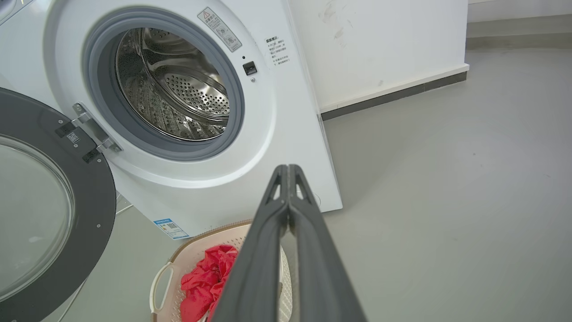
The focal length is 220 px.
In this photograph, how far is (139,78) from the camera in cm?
70.4

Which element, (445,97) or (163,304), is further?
(445,97)

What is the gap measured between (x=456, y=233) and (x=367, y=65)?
2.358ft

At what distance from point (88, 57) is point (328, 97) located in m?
0.856

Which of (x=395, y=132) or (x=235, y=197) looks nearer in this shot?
(x=235, y=197)

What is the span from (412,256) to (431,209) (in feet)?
0.495

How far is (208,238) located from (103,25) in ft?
1.692

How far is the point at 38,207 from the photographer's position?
0.413 meters

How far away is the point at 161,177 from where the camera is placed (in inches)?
24.03

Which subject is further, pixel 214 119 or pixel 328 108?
pixel 328 108

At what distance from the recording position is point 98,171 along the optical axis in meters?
0.509

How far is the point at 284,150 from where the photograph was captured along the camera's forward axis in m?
0.519

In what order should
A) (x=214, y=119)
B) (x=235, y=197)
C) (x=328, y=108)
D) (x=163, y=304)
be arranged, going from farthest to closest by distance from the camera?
(x=328, y=108)
(x=214, y=119)
(x=235, y=197)
(x=163, y=304)

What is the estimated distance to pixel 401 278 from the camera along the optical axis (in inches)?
19.21

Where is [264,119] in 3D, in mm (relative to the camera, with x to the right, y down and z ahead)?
(-40, -86, 489)

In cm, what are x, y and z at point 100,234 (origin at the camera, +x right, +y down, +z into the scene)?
(-42.1, 17.6, 50.2)

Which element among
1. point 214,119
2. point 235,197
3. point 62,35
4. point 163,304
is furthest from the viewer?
point 214,119

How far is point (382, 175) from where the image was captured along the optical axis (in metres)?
0.733

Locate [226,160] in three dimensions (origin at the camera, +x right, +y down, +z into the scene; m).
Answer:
(-0.144, 0.005, 0.566)

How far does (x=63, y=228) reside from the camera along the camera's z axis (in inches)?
17.53

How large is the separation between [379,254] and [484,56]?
3.887ft

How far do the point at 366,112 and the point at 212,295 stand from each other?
93.9cm

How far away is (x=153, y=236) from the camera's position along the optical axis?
0.903 m
